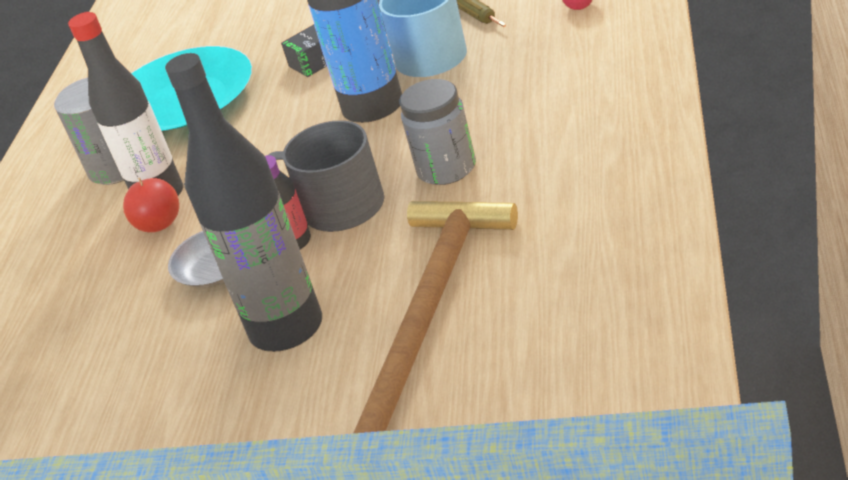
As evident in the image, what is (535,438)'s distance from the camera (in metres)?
0.600

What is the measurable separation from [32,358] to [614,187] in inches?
24.16

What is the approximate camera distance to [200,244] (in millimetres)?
1333

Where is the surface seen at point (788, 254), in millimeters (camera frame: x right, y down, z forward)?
(709, 28, 2437)

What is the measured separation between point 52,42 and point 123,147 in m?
2.675

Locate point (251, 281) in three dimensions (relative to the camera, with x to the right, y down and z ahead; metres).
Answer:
(-0.156, 0.038, 1.136)

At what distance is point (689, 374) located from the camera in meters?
1.057

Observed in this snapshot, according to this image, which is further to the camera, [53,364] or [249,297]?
[53,364]

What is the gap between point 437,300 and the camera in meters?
1.177

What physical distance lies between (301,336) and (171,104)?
523 millimetres

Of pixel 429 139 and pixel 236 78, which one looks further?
pixel 236 78

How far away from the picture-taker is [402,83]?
1.518 metres

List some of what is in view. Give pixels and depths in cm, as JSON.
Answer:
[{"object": "bottle", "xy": [122, 109], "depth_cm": 134.4}, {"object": "jar", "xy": [437, 132], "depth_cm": 129.0}]

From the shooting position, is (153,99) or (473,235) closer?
(473,235)

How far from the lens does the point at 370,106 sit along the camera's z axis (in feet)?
4.769

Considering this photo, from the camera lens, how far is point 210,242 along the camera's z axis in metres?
1.124

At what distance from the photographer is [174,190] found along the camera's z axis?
1381 millimetres

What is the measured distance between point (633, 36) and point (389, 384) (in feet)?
1.992
